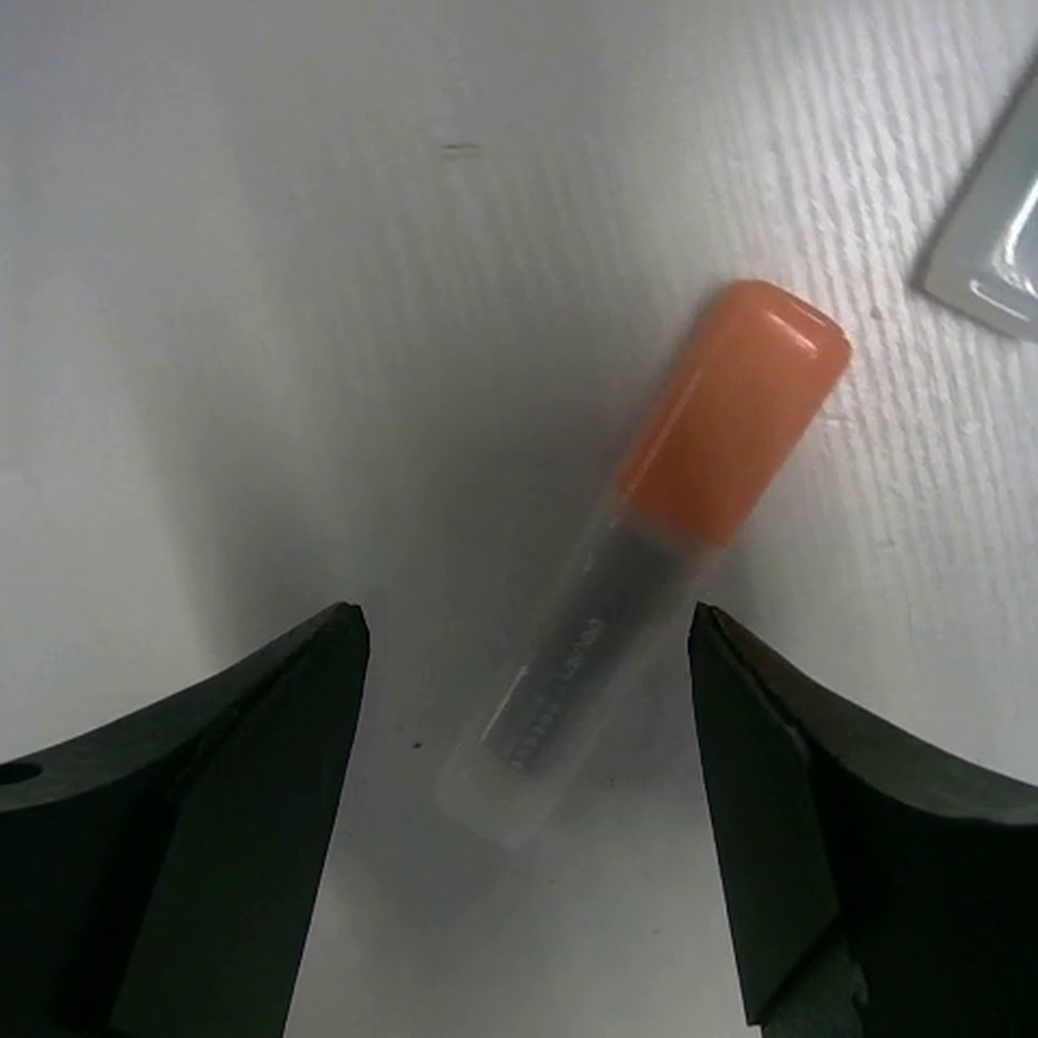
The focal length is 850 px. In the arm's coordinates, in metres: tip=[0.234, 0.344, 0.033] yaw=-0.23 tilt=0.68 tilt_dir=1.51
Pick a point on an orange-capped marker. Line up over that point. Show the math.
Orange-capped marker: at (675, 530)
Spot straight below the gripper: (544, 594)
Error right in the picture ≈ 0.025 m
Error up in the picture ≈ 0.017 m
Picture right, in the arm's axes = (cos(yaw), sin(yaw)) = (cos(-0.23), sin(-0.23)) = (0.974, -0.228)
Picture up, in the arm's axes = (-sin(yaw), cos(yaw)) = (0.228, 0.974)
Move = error right × picture right + error up × picture up = 0.025 × (0.974, -0.228) + 0.017 × (0.228, 0.974) = (0.028, 0.011) m
Target = tip + move = (0.234, 0.344) + (0.028, 0.011) = (0.262, 0.355) m
Length of the move = √(0.028² + 0.011²) = 0.030 m
Lined up before the move (within 0.02 m)? 0.030 ≥ 0.02, so no
